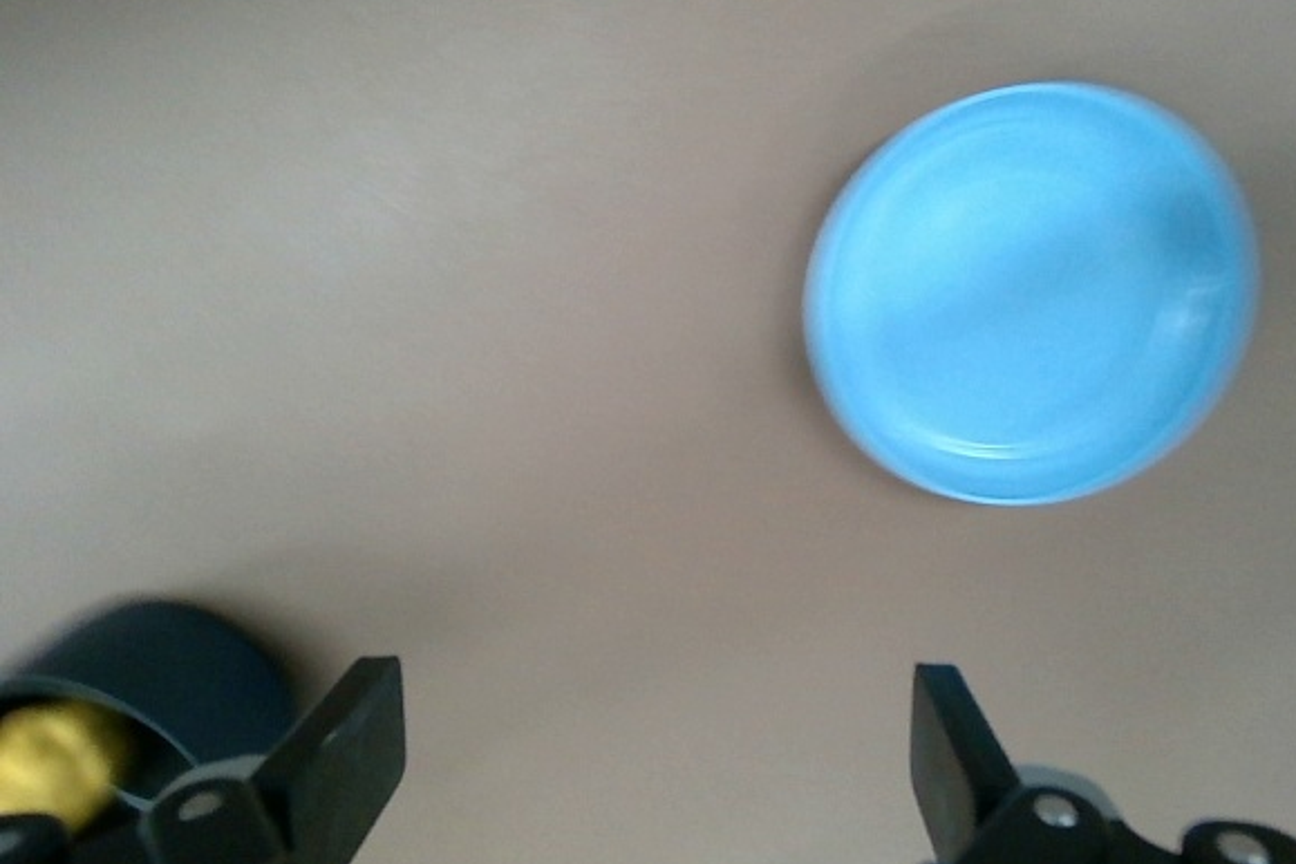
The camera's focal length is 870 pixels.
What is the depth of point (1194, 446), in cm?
43.9
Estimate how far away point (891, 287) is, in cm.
41.8
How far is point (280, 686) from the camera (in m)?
0.50
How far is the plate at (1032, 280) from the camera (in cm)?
41.8
